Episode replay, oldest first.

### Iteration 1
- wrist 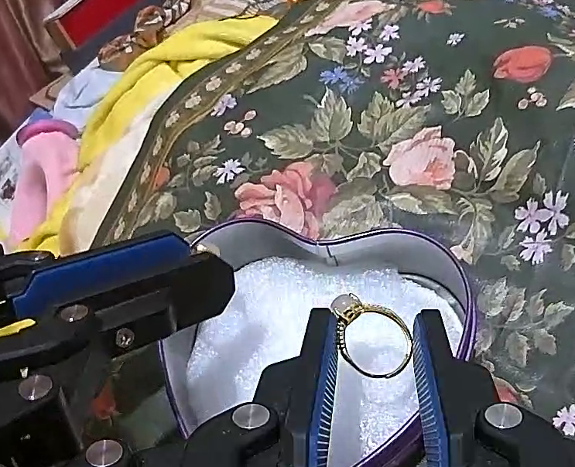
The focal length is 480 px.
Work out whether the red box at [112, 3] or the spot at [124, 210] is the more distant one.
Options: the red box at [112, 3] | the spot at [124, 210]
the red box at [112, 3]
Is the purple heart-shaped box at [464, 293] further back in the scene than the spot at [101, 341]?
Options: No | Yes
Yes
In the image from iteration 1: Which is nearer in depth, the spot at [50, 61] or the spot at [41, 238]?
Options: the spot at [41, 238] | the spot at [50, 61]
the spot at [41, 238]
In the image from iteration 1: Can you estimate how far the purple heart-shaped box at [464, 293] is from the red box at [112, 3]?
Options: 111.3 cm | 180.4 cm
111.3 cm

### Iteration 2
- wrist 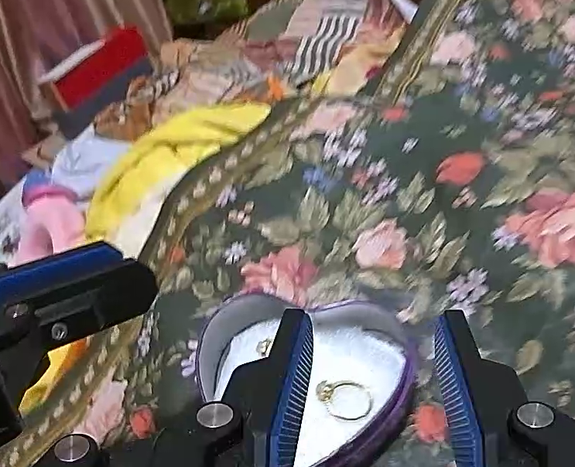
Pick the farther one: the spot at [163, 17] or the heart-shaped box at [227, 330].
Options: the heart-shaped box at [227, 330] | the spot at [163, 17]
the spot at [163, 17]
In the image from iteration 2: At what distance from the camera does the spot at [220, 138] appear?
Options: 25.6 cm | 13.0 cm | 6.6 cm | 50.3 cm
50.3 cm

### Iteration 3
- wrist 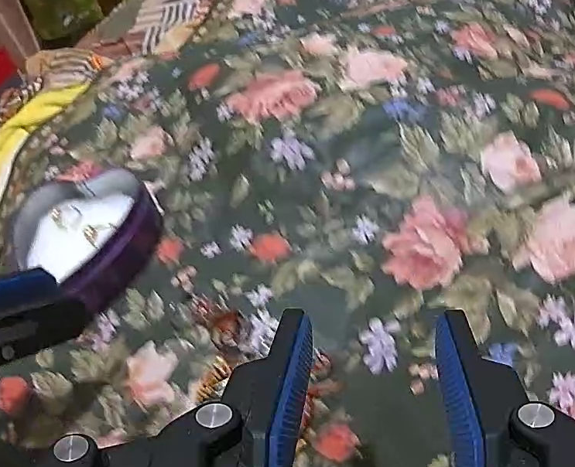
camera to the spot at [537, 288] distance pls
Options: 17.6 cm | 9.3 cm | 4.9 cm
17.6 cm
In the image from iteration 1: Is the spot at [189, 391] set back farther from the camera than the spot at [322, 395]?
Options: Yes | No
Yes
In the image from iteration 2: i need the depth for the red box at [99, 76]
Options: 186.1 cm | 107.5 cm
107.5 cm
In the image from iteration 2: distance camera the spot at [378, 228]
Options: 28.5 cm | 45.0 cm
28.5 cm
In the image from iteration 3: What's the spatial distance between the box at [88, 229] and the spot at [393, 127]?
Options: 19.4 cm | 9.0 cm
19.4 cm
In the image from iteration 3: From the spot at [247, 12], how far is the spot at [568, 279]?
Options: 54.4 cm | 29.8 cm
54.4 cm
